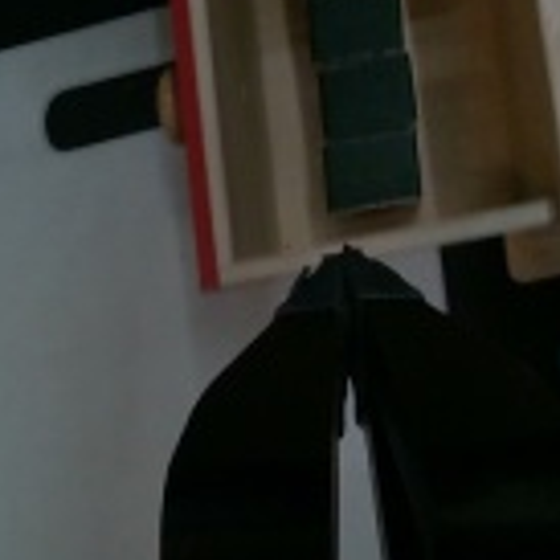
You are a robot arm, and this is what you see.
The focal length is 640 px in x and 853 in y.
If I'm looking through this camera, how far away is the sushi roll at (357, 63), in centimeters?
25.0 centimeters.

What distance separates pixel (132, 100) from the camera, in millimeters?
Looks like 307 millimeters.

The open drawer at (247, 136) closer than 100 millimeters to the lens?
No.

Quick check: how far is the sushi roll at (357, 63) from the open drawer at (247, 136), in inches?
It comes to 1.9 inches.

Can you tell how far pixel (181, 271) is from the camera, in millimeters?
Roughly 303 millimeters.

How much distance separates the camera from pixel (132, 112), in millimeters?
307 millimeters from the camera.

